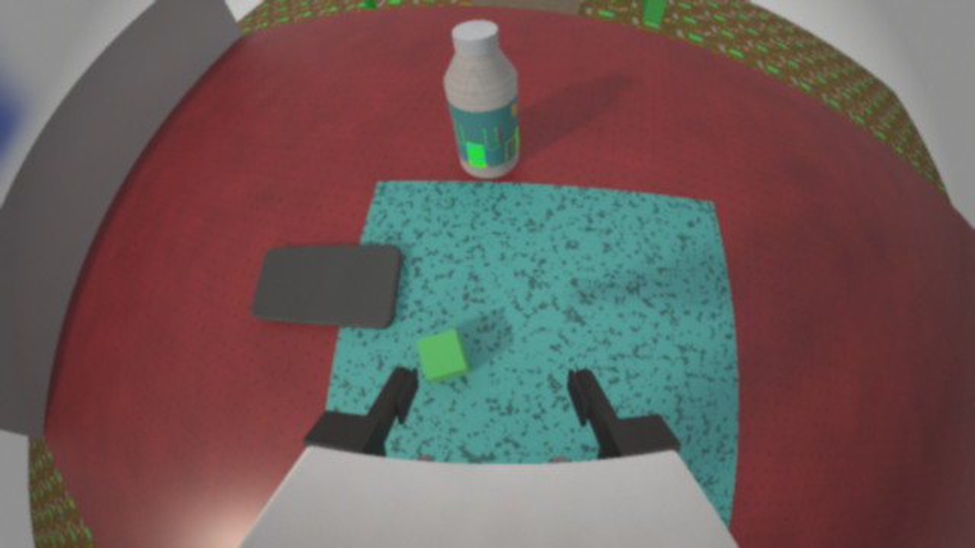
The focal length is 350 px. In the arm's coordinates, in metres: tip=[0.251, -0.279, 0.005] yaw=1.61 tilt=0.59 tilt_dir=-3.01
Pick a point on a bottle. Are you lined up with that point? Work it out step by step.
Bottle: at (483, 101)
Spot straight below the gripper: (500, 390)
Error right in the picture ≈ -0.008 m
Error up in the picture ≈ 0.179 m
Picture right, in the arm's axes = (cos(yaw), sin(yaw)) = (cos(1.61), sin(1.61)) = (-0.039, 0.999)
Picture up, in the arm's axes = (-sin(yaw), cos(yaw)) = (-0.999, -0.039)
Move = error right × picture right + error up × picture up = -0.008 × (-0.039, 0.999) + 0.179 × (-0.999, -0.039) = (-0.179, -0.015) m
New position = tip + move = (0.251, -0.279) + (-0.179, -0.015) = (0.072, -0.294) m
Distance to move = √((-0.179)² + (-0.015)²) = 0.180 m
Lined up (within 0.02 m)? 0.180 ≥ 0.02, so no
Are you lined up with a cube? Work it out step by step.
Cube: at (442, 356)
Spot straight below the gripper: (500, 390)
Error right in the picture ≈ -0.035 m
Error up in the picture ≈ 0.018 m
Picture right, in the arm's axes = (cos(yaw), sin(yaw)) = (cos(1.61), sin(1.61)) = (-0.039, 0.999)
Picture up, in the arm's axes = (-sin(yaw), cos(yaw)) = (-0.999, -0.039)
Move = error right × picture right + error up × picture up = -0.035 × (-0.039, 0.999) + 0.018 × (-0.999, -0.039) = (-0.017, -0.036) m
New position = tip + move = (0.251, -0.279) + (-0.017, -0.036) = (0.234, -0.315) m
Distance to move = √((-0.017)² + (-0.036)²) = 0.040 m
Lined up (within 0.02 m)? 0.040 ≥ 0.02, so no
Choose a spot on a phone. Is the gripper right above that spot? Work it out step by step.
Phone: at (329, 285)
Spot straight below the gripper: (500, 390)
Error right in the picture ≈ -0.136 m
Error up in the picture ≈ 0.074 m
Picture right, in the arm's axes = (cos(yaw), sin(yaw)) = (cos(1.61), sin(1.61)) = (-0.039, 0.999)
Picture up, in the arm's axes = (-sin(yaw), cos(yaw)) = (-0.999, -0.039)
Move = error right × picture right + error up × picture up = -0.136 × (-0.039, 0.999) + 0.074 × (-0.999, -0.039) = (-0.069, -0.139) m
New position = tip + move = (0.251, -0.279) + (-0.069, -0.139) = (0.182, -0.418) m
Distance to move = √((-0.069)² + (-0.139)²) = 0.155 m
Lined up (within 0.02 m)? 0.155 ≥ 0.02, so no
